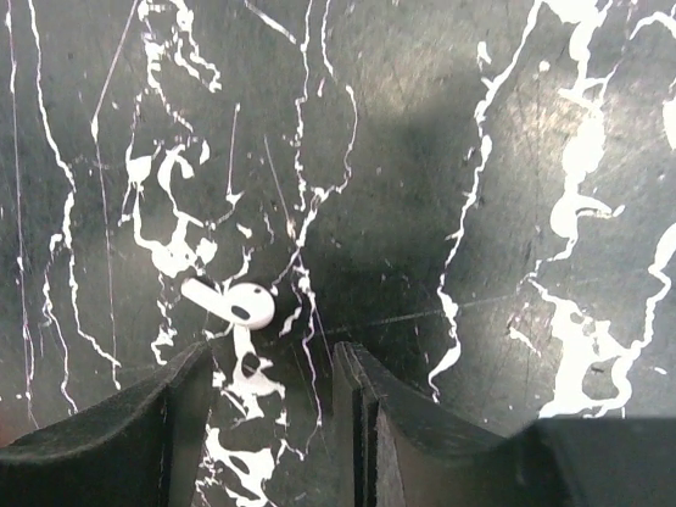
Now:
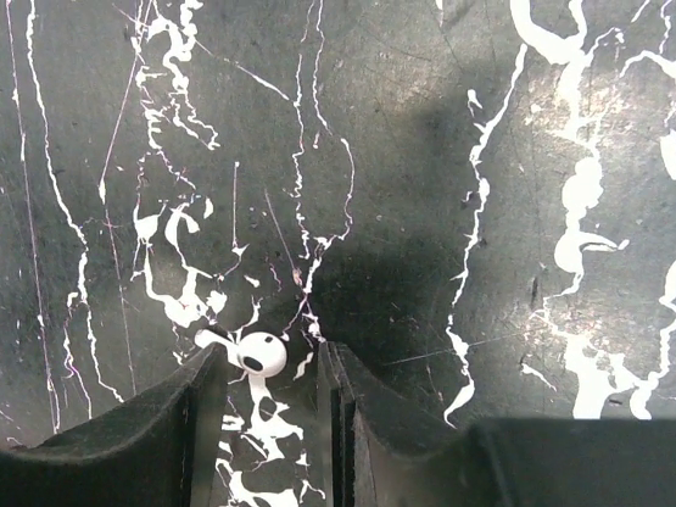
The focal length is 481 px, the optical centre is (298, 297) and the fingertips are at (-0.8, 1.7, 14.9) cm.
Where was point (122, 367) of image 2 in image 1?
[103, 316]
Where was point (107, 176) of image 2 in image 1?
[101, 112]
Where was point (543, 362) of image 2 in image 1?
[531, 327]
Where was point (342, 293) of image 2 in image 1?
[336, 247]
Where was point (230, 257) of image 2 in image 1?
[224, 205]
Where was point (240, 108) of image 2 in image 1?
[245, 48]
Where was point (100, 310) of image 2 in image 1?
[84, 255]
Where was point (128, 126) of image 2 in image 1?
[127, 60]
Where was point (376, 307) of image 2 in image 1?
[369, 263]
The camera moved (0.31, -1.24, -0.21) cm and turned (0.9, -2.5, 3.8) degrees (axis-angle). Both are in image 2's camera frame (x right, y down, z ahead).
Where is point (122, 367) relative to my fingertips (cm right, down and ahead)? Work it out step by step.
Match in image 1: (103, 316)
Lens distortion: small
Corrected for the turn = (103, 316) rotated by (-0.9, 2.5, -3.8) degrees = (129, 335)
Parallax in y = 335 - 367 = -32 px
Pixels from centre = 335 - 297 = 38 px
Depth = (focal length × move down - pixels from centre × move ahead) / parallax = (481 × (-1.24) - 38 × (-0.21)) / (-32) = (-596.44 - (-7.98)) / (-32) = -588.46 / (-32) = 18.4 cm
Right of the camera = (x - centre x) × depth / focal length = (122 - 298) × 18.4 / 481 = -6.7 cm
Down from the camera = (y - centre y) × depth / focal length = (367 - 297) × 18.4 / 481 = 2.7 cm
Offset = (right, down, depth) - fingertips = (-6.7, 2.7, 18.4) - (-0.8, 1.7, 14.9) = (-5.9, 1.0, 3.5) cm
Between the fingers? no
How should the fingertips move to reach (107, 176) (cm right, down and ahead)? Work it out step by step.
Match in image 1: (101, 112)
Lens distortion: small
Corrected for the turn = (101, 112) rotated by (-0.9, 2.5, -3.8) degrees = (115, 136)
Parallax in y = 136 - 176 = -40 px
Pixels from centre = 136 - 297 = -161 px
Depth = (focal length × move down - pixels from centre × move ahead) / parallax = (481 × (-1.24) - (-161) × (-0.21)) / (-40) = (-596.44 - 33.81) / (-40) = -630.25 / (-40) = 15.8 cm
Right of the camera = (x - centre x) × depth / focal length = (107 - 298) × 15.8 / 481 = -6.3 cm
Down from the camera = (y - centre y) × depth / focal length = (176 - 297) × 15.8 / 481 = -4.0 cm
Offset = (right, down, depth) - fingertips = (-6.3, -4.0, 15.8) - (-0.8, 1.7, 14.9) = (-5.5, -5.7, 0.9) cm
Between the fingers? no
